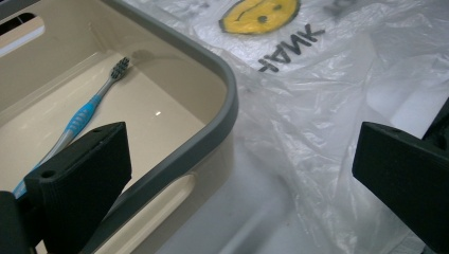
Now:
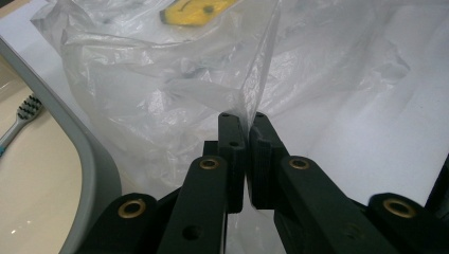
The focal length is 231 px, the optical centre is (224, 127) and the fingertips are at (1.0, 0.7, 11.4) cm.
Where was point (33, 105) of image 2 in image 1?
[122, 67]
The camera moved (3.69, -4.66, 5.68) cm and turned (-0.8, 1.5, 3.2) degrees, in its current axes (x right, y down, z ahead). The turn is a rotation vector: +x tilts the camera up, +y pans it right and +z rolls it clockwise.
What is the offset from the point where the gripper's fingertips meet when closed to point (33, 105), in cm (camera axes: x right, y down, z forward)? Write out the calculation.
In image 1: (122, 67)
Lens distortion: small
Without the rotation = (122, 67) rotated by (0.8, -1.5, -3.2) degrees = (111, 69)
Disparity in x = 111 - 33 = 78 px
Pixels from centre = 111 - 224 = -113 px
Depth = (focal length * move right - pixels from centre * move ahead) / disparity = (231 * 3.69 - (-113) * 5.68) / 78 = (852.39 - (-641.84)) / 78 = 1494.23 / 78 = 19.2 cm
Right of the camera: about -16.1 cm
Down from the camera: about -1.8 cm
From the fingertips = (right, down, depth) - fingertips = (-16.1, -1.8, 19.2) - (1.0, 0.7, 11.4) = (-17.1, -2.5, 7.8) cm
Between the fingers? no
